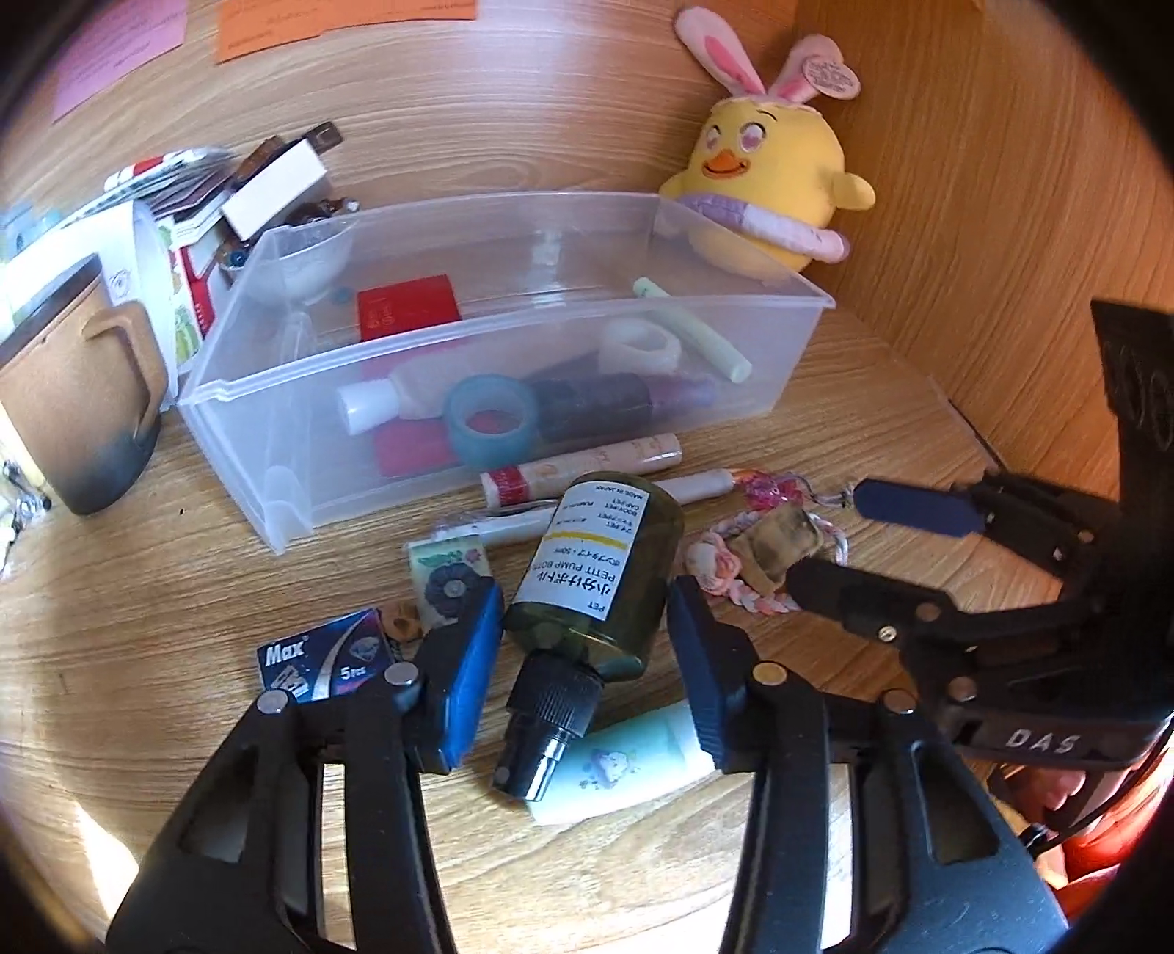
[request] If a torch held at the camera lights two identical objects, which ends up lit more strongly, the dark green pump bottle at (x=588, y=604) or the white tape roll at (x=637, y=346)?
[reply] The dark green pump bottle
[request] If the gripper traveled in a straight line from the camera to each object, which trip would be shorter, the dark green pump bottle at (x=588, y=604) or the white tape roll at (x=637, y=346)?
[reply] The dark green pump bottle
